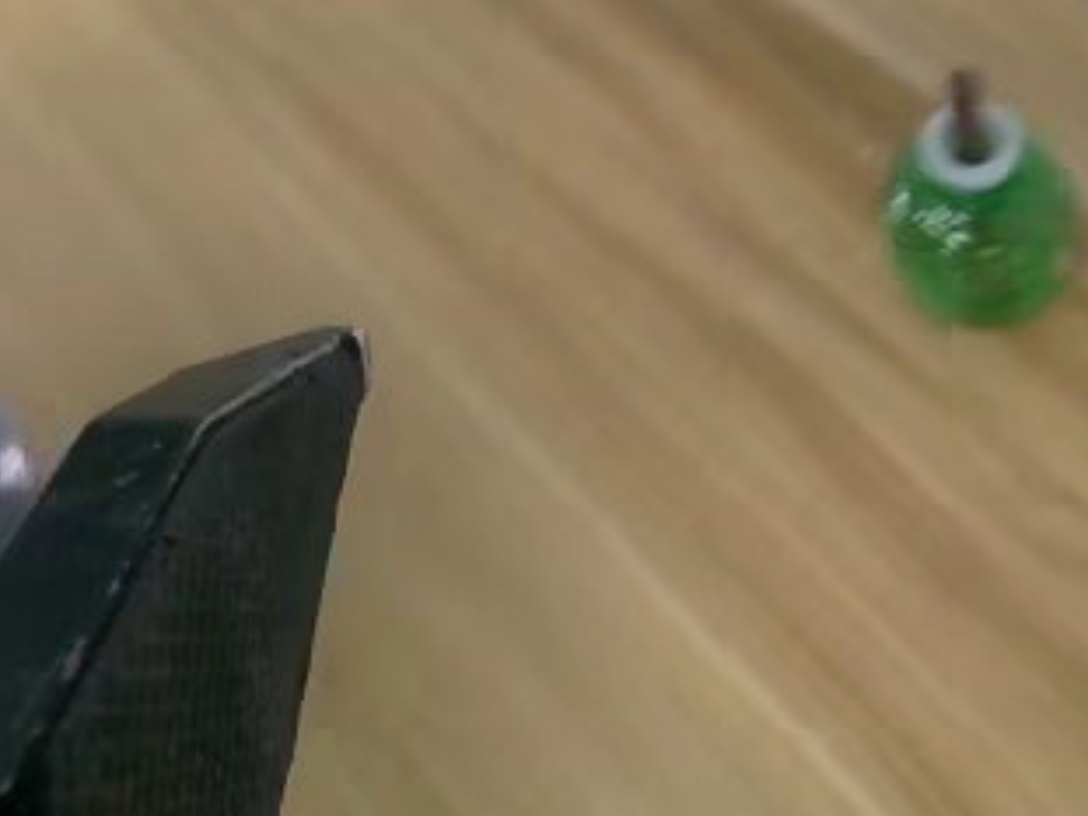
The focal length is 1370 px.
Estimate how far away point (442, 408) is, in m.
0.328
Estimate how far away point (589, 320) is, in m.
0.334
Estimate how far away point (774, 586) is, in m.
0.295
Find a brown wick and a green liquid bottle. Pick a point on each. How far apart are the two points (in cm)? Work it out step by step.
Brown wick: pixel (963, 92), depth ≈ 28.7 cm
Green liquid bottle: pixel (981, 208), depth ≈ 29.7 cm
Gap across the image ≈ 2.5 cm
Depth gap = 29.7 - 28.7 = 1.0 cm
Distance = sqrt(gap across the image^2 + depth gap^2) = sqrt(2.5^2 + 1.0^2) = 2.7 cm
